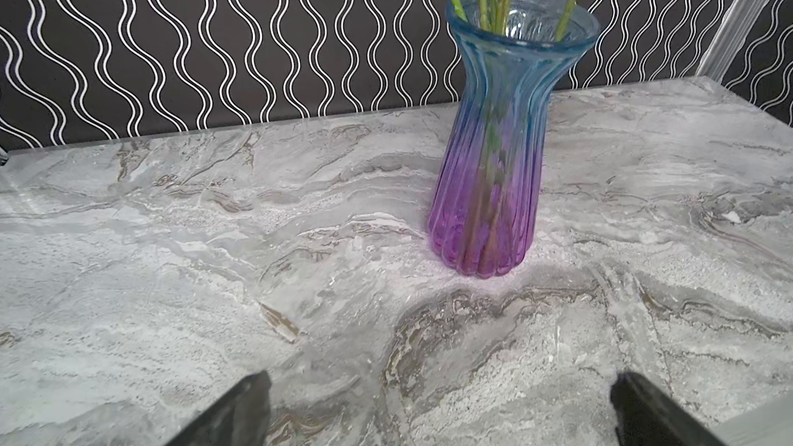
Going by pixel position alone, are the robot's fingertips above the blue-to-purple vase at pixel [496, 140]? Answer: Nope
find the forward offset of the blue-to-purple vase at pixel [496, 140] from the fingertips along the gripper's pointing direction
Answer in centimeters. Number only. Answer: 18.9
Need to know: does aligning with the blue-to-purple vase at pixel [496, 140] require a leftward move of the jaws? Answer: Nope
